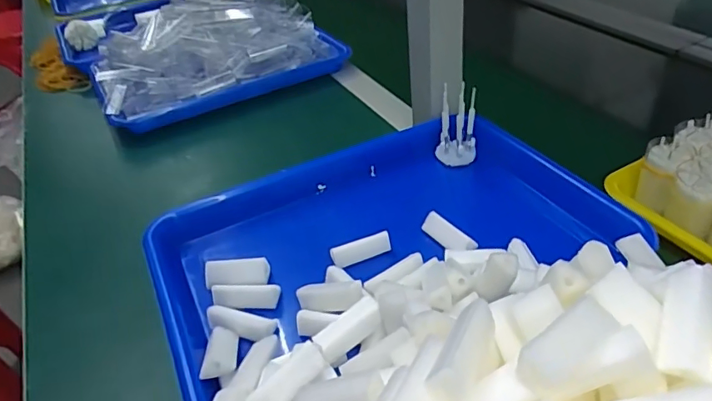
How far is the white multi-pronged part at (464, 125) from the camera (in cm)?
48.8
